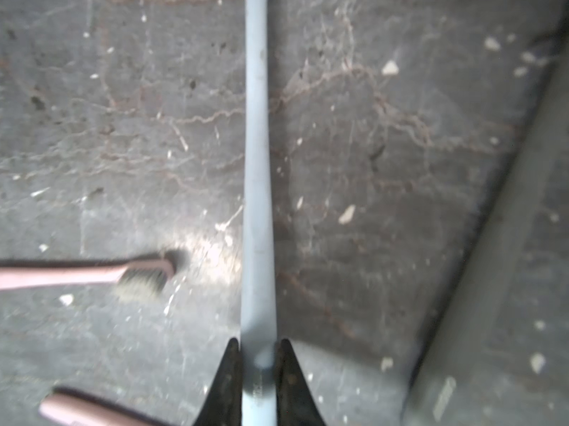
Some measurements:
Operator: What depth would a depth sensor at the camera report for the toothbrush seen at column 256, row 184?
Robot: About 3.3 inches
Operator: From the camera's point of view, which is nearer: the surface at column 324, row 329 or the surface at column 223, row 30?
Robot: The surface at column 223, row 30
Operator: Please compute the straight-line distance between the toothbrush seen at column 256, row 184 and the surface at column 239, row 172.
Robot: About 0.4 inches
